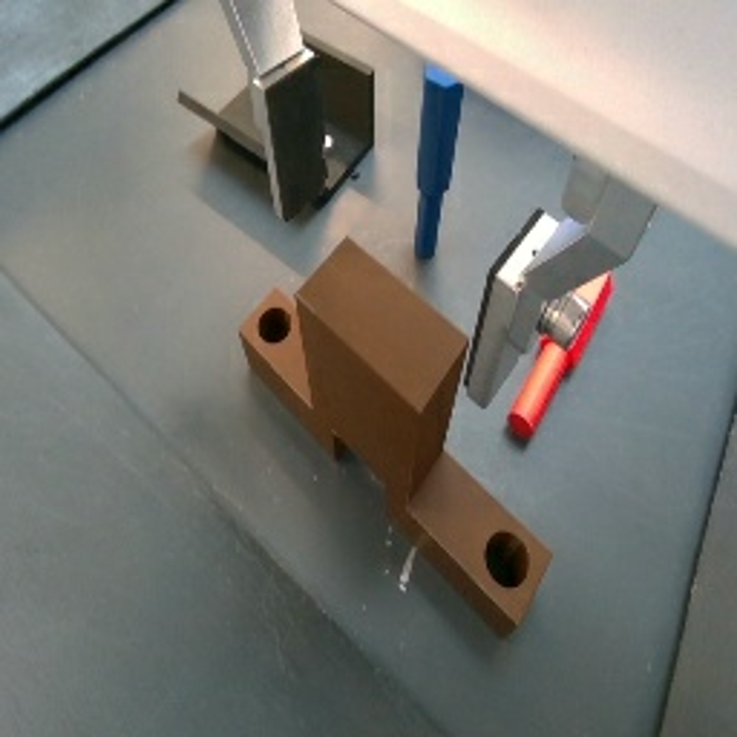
In this image, is point column 496, row 441 over 500 mm away from the camera?
[A] Yes
[B] No
Answer: B
Check: point column 61, row 539 nearer than 400 mm to camera?
[A] No
[B] Yes
Answer: B
From where this photo was taken, how far away is point column 381, row 119?
[A] 370 mm
[B] 755 mm
[C] 181 mm
Answer: A
Roughly how far is point column 487, row 113 from point column 280, row 683 in the actual scene?
[A] 226 mm
[B] 345 mm
Answer: B
Depth to point column 482, row 139, please.
[A] 127 mm
[B] 598 mm
[C] 356 mm
[D] 212 mm
Answer: C
